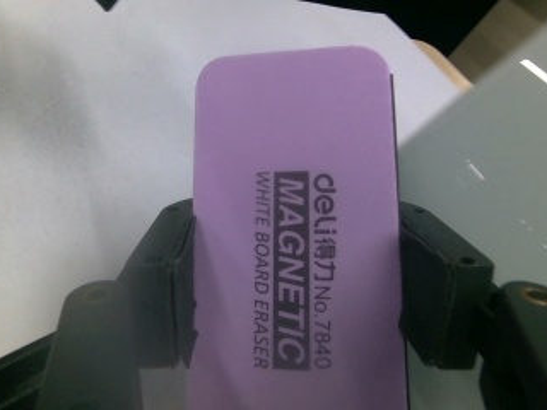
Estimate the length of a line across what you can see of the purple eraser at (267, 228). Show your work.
Actual size: about 4.1 cm
Edges: (197, 228), (397, 228)
Size in pixels = 397 - 197 = 200 px
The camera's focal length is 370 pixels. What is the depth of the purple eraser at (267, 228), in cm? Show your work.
Depth = focal length * actual size / size in pixels = 370 * 4.1 / 200 = 7.6 cm
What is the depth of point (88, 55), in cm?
22.3
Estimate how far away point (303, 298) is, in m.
0.07
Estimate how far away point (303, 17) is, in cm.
35.9
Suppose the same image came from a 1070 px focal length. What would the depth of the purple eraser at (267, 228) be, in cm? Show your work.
Depth = focal length * actual size / size in pixels = 1070 * 4.1 / 200 = 21.9 cm
